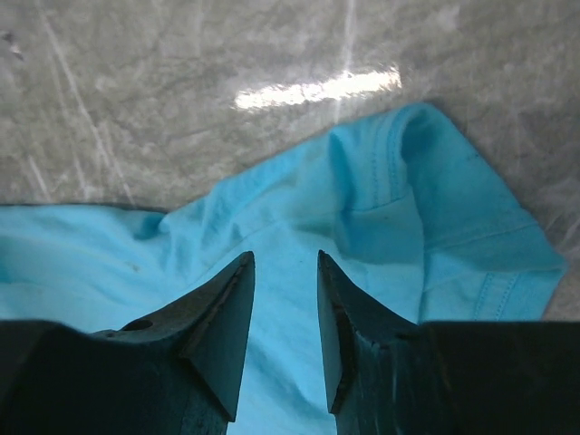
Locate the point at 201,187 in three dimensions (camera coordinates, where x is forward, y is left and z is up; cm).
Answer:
(20.9, 5.6, 1.7)

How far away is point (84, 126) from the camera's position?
0.783 ft

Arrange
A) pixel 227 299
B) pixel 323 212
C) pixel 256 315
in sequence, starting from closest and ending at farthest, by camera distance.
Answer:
1. pixel 227 299
2. pixel 323 212
3. pixel 256 315

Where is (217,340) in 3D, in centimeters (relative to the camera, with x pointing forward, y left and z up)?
(8.7, 2.0, -3.1)

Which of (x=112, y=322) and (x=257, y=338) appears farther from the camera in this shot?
(x=112, y=322)

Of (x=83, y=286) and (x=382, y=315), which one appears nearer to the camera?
(x=382, y=315)

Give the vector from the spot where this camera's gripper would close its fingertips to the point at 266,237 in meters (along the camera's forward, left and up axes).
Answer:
(0.031, 0.010, 0.007)

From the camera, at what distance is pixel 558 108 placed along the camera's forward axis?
11.7 centimetres

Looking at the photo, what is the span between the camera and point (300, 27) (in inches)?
5.80

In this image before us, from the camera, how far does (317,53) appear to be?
0.15 m

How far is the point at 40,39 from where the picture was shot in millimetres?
226

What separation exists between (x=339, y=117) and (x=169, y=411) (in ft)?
0.41

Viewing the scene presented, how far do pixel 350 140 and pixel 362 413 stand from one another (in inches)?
4.18

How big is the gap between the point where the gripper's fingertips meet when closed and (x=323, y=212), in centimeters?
2.9

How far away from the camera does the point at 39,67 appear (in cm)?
23.8

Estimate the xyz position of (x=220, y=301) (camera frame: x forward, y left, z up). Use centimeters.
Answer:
(9.3, 2.0, -2.2)

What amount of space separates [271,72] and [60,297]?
0.34m

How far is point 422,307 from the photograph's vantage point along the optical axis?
6.50 inches

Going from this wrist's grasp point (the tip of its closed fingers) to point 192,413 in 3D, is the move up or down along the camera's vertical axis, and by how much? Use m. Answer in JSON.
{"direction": "down", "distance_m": 0.022}

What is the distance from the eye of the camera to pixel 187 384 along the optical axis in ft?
0.22

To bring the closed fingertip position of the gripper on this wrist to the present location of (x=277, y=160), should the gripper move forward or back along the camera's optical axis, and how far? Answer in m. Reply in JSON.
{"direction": "forward", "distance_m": 0.022}

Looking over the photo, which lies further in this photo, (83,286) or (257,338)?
(83,286)

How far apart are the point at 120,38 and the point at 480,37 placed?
0.18 metres

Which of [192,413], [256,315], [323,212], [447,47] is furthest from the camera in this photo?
[256,315]

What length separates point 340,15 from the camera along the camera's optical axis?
5.44 inches

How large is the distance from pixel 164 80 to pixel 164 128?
0.088ft
